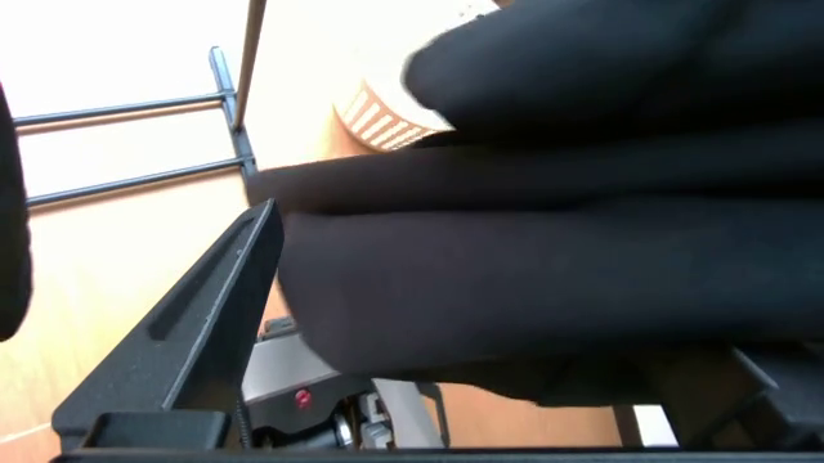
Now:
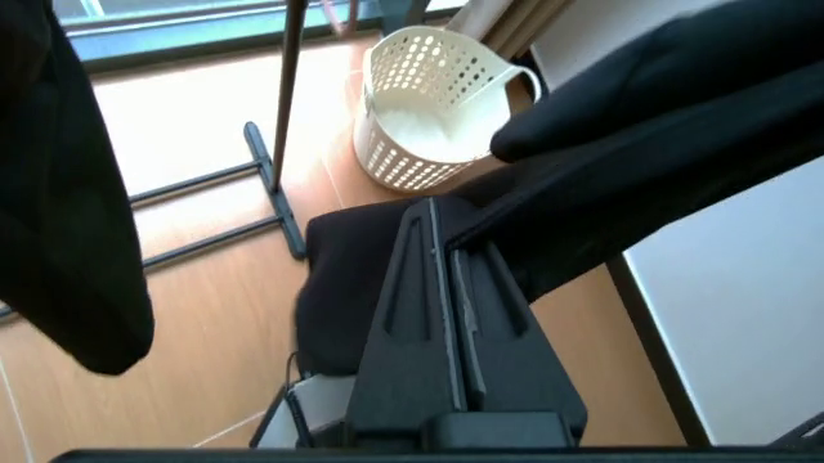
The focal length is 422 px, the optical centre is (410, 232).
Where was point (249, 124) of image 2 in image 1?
[214, 48]
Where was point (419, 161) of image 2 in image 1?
[403, 122]
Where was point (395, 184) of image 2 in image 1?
[373, 142]
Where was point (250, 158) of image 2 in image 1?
[213, 89]
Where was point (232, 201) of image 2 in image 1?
[187, 134]
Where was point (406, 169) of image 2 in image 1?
[387, 128]
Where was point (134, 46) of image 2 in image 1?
out of view
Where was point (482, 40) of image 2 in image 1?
out of view
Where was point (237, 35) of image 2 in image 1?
out of view
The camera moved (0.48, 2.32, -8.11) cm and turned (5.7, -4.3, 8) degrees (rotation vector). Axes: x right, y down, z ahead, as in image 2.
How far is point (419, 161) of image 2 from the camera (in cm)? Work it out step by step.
Same point in image 1: (403, 122)
Lens distortion: small
With the camera's turn undone = (403, 122) rotated by (-5.7, 4.3, -8) degrees = (422, 166)
Parallax in y = 166 - 161 = 5 px, too small to triangulate
Depth: about 99.9 cm
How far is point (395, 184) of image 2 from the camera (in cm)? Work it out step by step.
Same point in image 1: (373, 142)
Lens distortion: small
With the camera's turn undone = (373, 142) rotated by (-5.7, 4.3, -8) degrees = (396, 189)
Parallax in y = 189 - 184 = 5 px, too small to triangulate
Depth: about 119.9 cm
